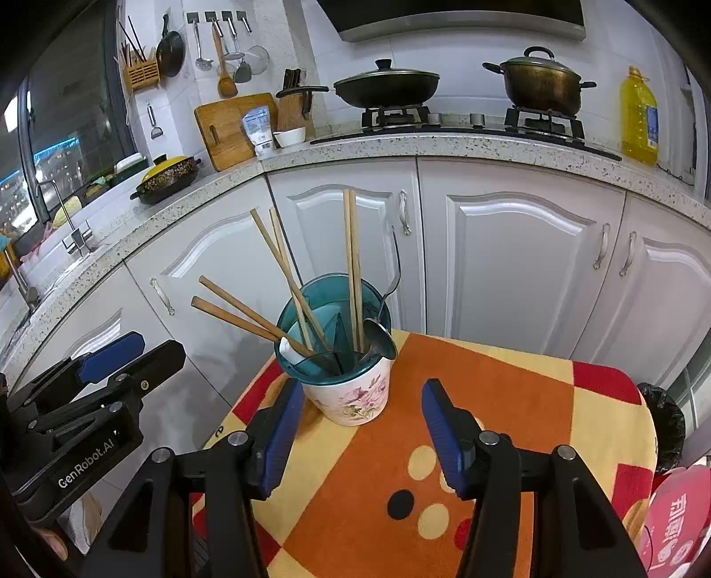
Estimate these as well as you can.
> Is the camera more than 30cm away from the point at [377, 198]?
yes
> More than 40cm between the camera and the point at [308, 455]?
no
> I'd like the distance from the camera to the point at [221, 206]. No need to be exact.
61cm
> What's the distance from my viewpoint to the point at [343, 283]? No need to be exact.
31cm
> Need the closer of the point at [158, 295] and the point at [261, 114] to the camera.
the point at [158, 295]
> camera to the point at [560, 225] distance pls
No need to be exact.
41cm
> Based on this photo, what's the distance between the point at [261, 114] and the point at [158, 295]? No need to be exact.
76cm
